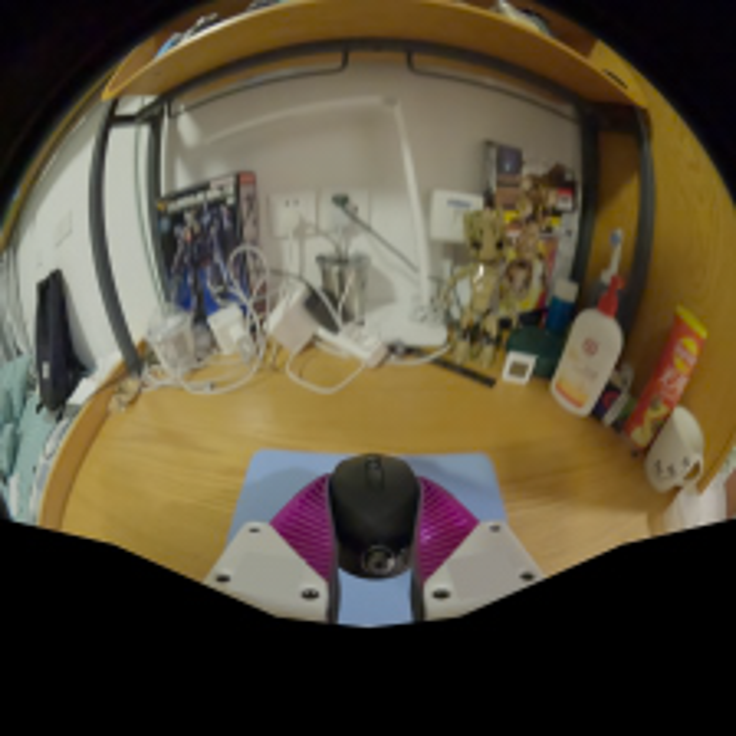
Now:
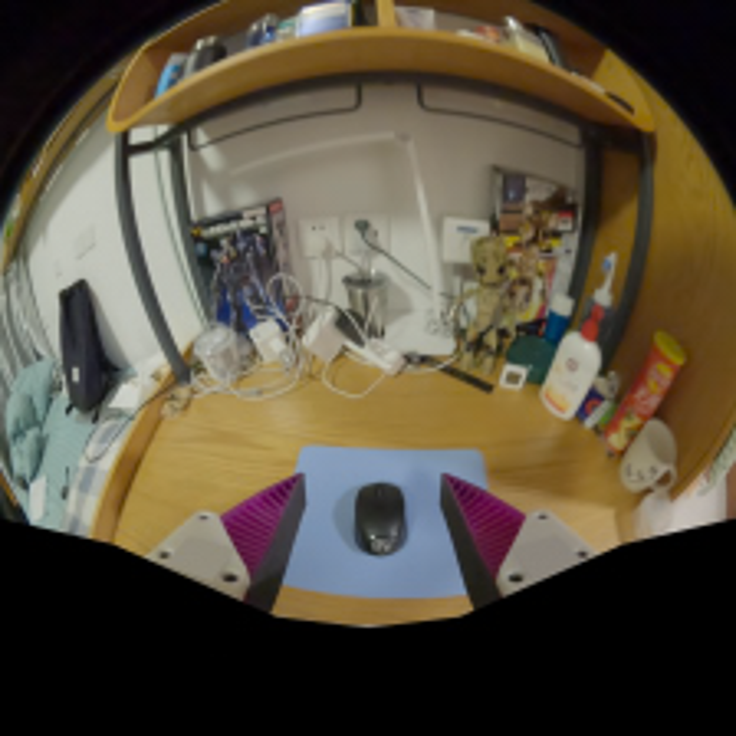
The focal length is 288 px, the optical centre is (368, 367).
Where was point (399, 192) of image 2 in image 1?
[383, 164]
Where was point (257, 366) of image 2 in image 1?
[214, 357]
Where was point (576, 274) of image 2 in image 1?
[578, 258]
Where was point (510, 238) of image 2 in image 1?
[507, 213]
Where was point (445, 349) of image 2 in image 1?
[435, 339]
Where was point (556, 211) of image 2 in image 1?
[556, 188]
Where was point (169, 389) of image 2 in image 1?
[118, 381]
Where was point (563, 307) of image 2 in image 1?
[567, 292]
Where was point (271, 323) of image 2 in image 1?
[233, 309]
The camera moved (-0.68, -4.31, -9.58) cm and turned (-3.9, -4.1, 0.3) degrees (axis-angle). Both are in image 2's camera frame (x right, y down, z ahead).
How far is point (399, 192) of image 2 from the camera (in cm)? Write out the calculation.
In image 1: (383, 164)
Lens distortion: too large to triangulate
Depth ≈ 47.9 cm
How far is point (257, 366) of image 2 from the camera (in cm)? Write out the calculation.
In image 1: (214, 357)
Lens distortion: too large to triangulate
Depth ≈ 56.9 cm
